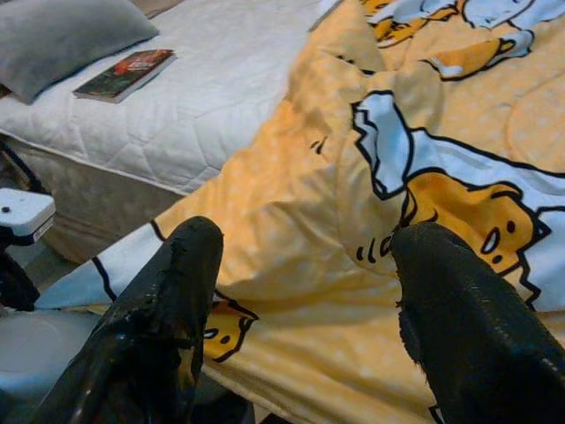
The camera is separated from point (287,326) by 35.8 centimetres.
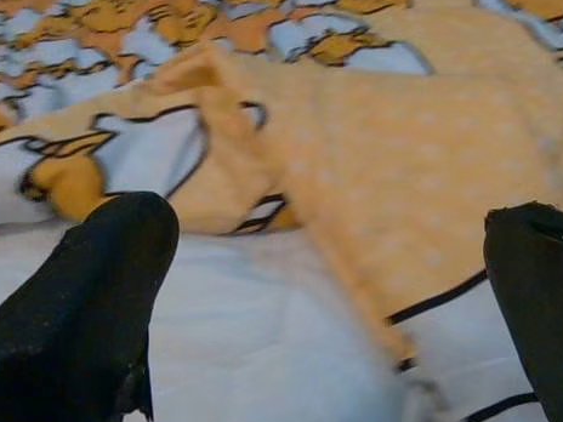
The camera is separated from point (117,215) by 8.8 centimetres.
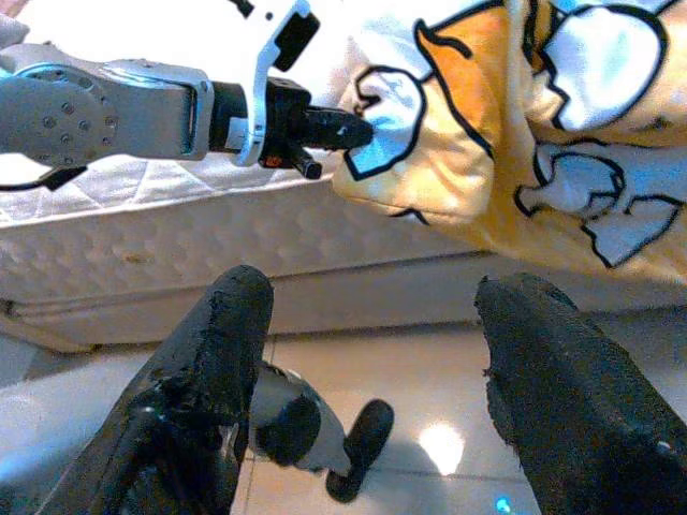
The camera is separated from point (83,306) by 90.0 centimetres.
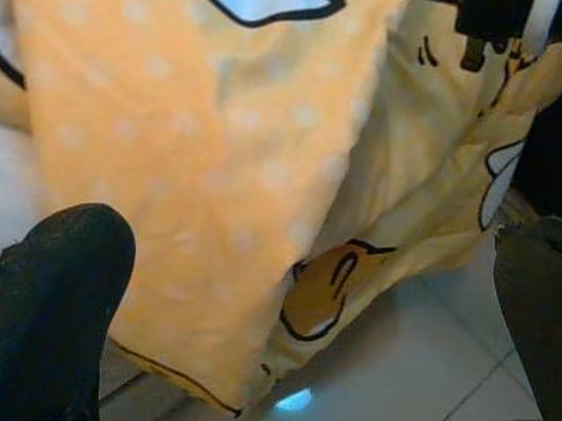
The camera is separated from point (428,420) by 83.7 centimetres.
